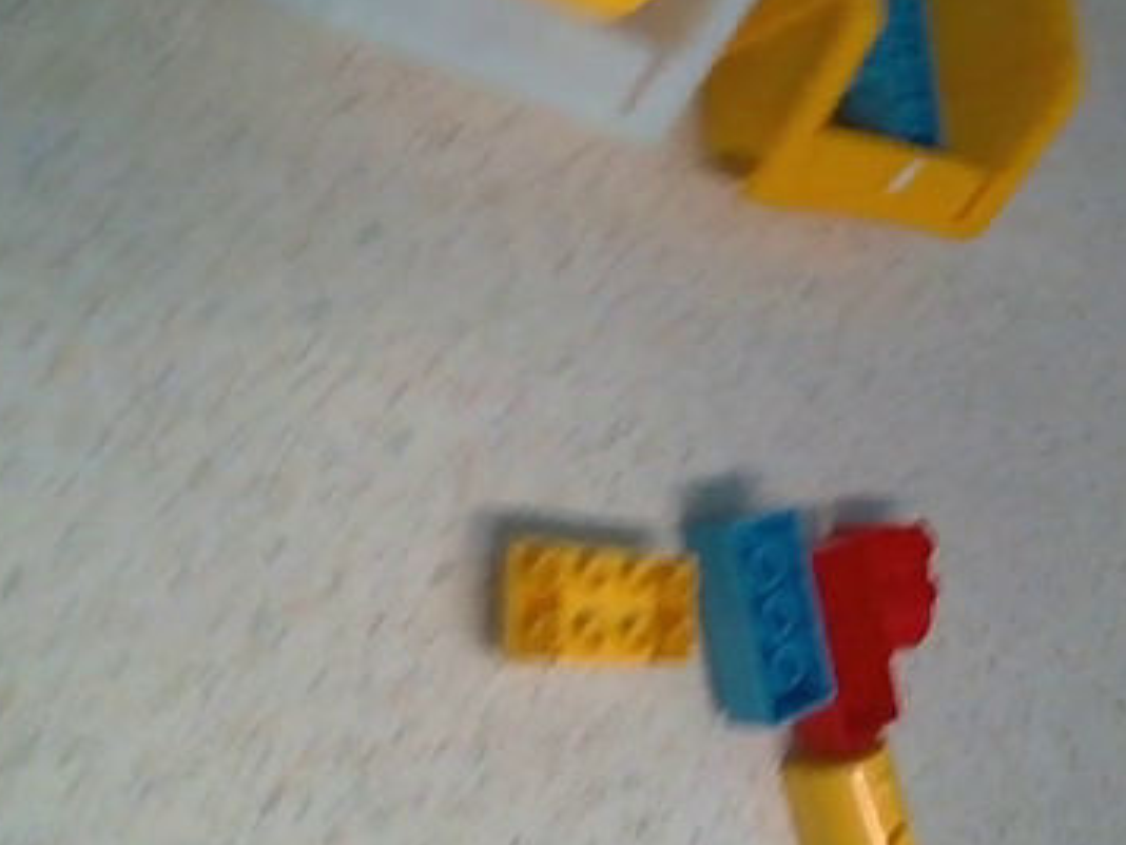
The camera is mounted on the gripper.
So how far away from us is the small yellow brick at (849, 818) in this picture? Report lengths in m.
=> 0.393 meters
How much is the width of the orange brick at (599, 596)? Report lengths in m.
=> 0.033 meters
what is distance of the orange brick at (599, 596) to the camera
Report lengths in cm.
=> 33.8 centimeters
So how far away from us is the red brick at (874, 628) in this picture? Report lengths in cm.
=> 40.9 centimeters
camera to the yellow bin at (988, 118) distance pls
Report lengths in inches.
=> 17.4 inches
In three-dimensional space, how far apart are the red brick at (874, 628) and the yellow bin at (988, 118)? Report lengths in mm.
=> 188 millimeters
